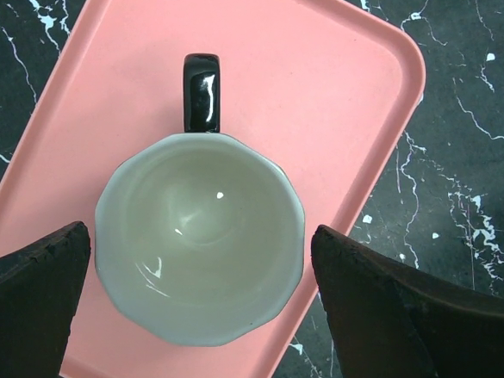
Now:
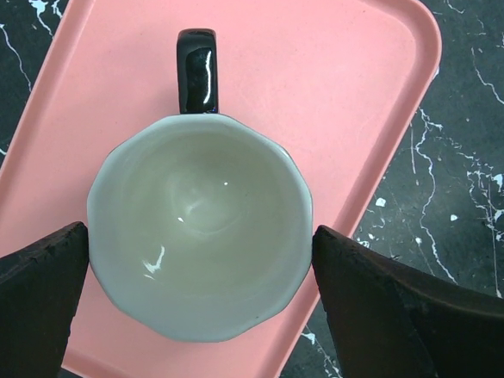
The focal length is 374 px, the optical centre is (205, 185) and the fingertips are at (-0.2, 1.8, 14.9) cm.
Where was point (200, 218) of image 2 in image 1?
[195, 230]
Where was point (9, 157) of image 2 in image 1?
[13, 165]
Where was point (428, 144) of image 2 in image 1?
[412, 165]
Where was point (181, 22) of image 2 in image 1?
[183, 43]
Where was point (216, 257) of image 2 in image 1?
[211, 268]
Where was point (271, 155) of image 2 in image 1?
[267, 172]
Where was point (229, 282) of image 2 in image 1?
[226, 288]
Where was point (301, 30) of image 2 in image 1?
[296, 55]
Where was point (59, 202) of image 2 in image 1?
[59, 206]
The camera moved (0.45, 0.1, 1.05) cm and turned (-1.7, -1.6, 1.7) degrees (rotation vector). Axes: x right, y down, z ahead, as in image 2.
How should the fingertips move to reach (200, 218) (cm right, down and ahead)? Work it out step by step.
In image 1: (195, 230)
Lens distortion: small
With the camera's turn undone = (195, 230) rotated by (1.7, 1.6, -1.7) degrees = (207, 219)
Disparity in x = 207 − 200 = 7 px, too small to triangulate
Depth ≈ 15.9 cm
Right of the camera = (x − centre x) × depth / focal length = (200 − 205) × 15.9 / 374 = -0.2 cm
Down from the camera = (y − centre y) × depth / focal length = (218 − 185) × 15.9 / 374 = 1.4 cm
From the fingertips = (right, down, depth) − fingertips = (-0.2, 1.4, 15.9) − (-0.2, 1.8, 14.9) = (0.0, -0.4, 1.0) cm
Would closing now pinch that exact spot? maybe
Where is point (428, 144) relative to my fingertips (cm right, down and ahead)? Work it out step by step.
In image 1: (412, 165)
Lens distortion: small
With the camera's turn undone = (412, 165) rotated by (1.7, 1.6, -1.7) degrees = (425, 147)
Disparity in x = 425 − 428 = -3 px, too small to triangulate
Depth ≈ 23.8 cm
Right of the camera ≈ 14.4 cm
Down from the camera ≈ -2.7 cm
From the fingertips = (right, down, depth) − fingertips = (14.4, -2.7, 23.8) − (-0.2, 1.8, 14.9) = (14.6, -4.5, 8.9) cm
Would closing now pinch that exact spot? no
